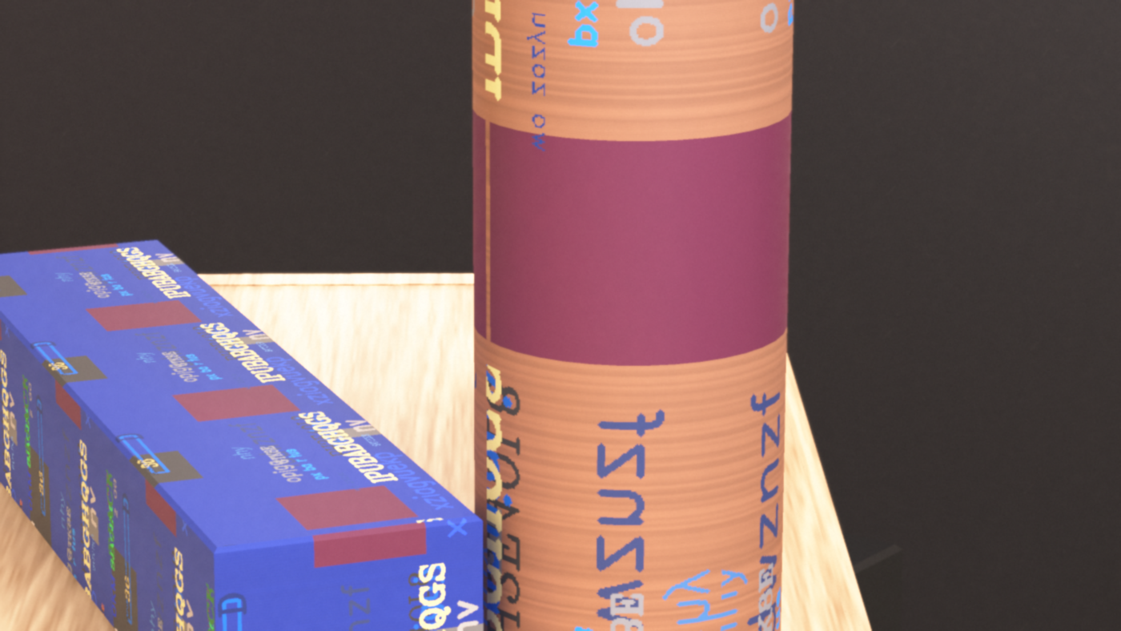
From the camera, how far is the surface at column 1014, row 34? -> about 397.3 cm
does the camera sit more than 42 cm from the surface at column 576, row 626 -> yes
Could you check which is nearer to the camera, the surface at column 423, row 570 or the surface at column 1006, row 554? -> the surface at column 423, row 570
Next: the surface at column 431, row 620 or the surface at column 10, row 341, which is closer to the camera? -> the surface at column 431, row 620
